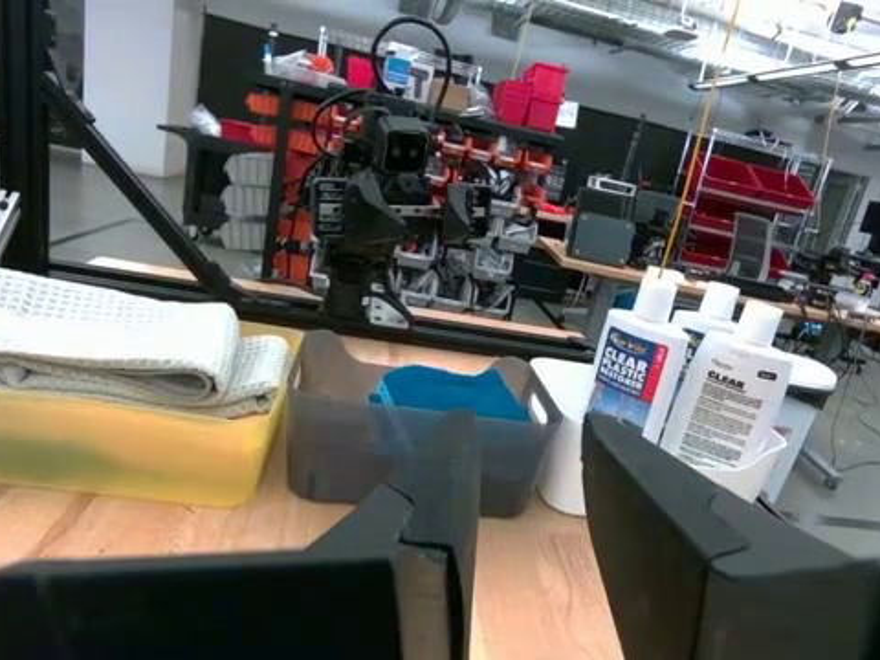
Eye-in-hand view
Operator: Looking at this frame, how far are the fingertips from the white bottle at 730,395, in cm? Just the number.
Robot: 38.7
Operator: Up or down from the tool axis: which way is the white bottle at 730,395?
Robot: down
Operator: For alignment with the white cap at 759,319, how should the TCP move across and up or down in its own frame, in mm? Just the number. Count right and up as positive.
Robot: [201, -92]
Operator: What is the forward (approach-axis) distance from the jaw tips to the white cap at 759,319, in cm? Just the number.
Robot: 32.8
